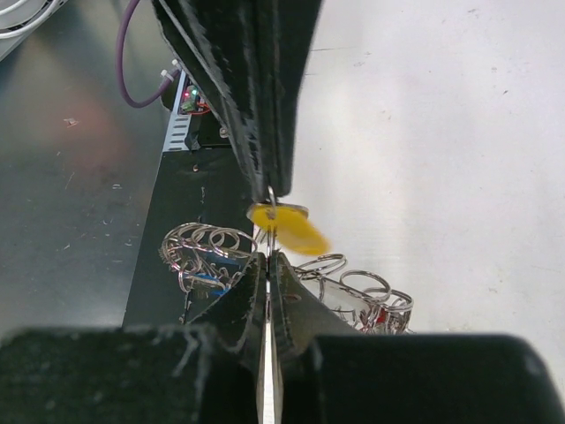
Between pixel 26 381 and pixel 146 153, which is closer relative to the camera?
pixel 26 381

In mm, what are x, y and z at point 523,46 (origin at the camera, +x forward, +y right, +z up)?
(454, 283, 195)

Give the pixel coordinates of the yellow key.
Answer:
(292, 230)

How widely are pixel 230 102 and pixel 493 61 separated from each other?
45.3 cm

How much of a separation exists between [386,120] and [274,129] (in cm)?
35.1

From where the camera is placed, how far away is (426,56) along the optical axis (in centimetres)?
46.9

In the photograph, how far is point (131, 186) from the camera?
17.96 inches

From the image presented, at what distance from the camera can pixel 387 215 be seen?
0.391m

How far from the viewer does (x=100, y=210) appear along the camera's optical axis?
1.471 feet

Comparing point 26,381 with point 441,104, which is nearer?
point 26,381

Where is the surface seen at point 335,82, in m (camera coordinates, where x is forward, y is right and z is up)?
(0.474, 0.066, 0.160)

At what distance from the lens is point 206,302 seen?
1.254 feet

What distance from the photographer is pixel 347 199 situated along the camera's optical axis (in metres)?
0.405

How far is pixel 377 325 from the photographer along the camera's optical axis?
336 mm

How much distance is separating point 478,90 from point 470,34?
0.293 ft

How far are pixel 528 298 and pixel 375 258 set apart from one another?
0.135m

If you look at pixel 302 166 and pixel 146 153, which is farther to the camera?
pixel 146 153

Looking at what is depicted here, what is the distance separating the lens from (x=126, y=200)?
17.64 inches
